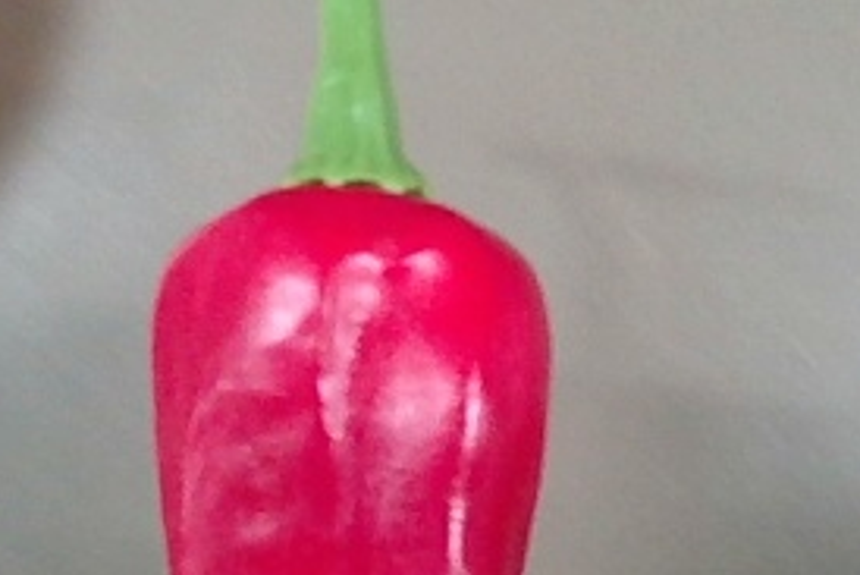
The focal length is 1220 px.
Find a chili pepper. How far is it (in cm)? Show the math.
Position in the image: (349, 337)
Endpoints: (158, 458), (541, 458)
Size in pixels = 541 - 158 = 383 px
Real size ≈ 3.5 cm
Distance from the camera = focal length × real size / size in pixels = 1220 × 3.5 / 383 = 11.1 cm
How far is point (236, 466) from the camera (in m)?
0.106
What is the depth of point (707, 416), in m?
0.269
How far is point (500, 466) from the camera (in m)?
0.108
